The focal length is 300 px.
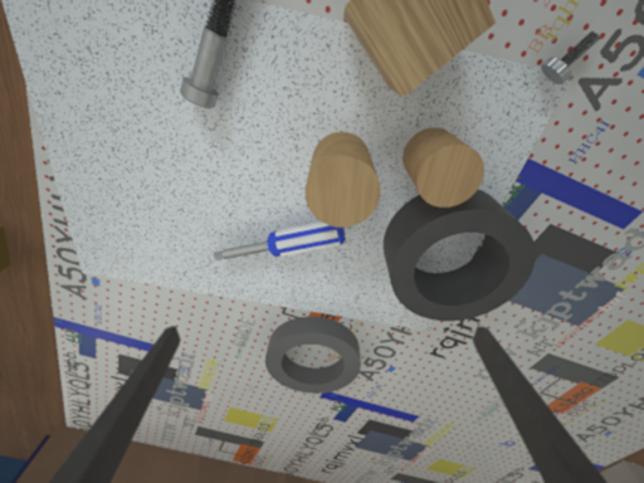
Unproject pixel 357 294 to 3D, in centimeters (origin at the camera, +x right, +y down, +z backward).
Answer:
(3.9, 5.9, -33.1)

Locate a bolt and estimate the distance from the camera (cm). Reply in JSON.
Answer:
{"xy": [209, 55], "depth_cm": 20.0}

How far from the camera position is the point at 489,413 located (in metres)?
0.442

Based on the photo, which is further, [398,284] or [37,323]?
[37,323]

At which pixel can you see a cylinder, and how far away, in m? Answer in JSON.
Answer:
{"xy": [342, 181], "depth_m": 0.191}

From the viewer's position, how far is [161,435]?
0.516m

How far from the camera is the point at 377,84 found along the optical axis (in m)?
0.222

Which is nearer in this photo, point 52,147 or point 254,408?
point 52,147

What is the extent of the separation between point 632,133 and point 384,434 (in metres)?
0.488

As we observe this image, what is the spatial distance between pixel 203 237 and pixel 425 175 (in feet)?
0.703

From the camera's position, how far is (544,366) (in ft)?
1.254

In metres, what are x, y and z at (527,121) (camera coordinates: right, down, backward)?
(0.158, -0.092, -0.231)

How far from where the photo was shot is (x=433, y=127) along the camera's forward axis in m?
0.235

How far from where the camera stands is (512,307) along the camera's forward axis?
33.2 cm

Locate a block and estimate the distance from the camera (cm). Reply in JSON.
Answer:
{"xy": [415, 35], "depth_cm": 16.0}

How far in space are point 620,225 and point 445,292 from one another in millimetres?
168

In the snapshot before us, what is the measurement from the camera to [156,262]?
318mm

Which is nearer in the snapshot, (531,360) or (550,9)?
(550,9)

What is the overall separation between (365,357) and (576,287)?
244 millimetres

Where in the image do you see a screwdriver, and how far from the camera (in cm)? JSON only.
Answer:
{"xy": [291, 242], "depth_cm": 26.9}

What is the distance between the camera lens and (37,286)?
1.309 m
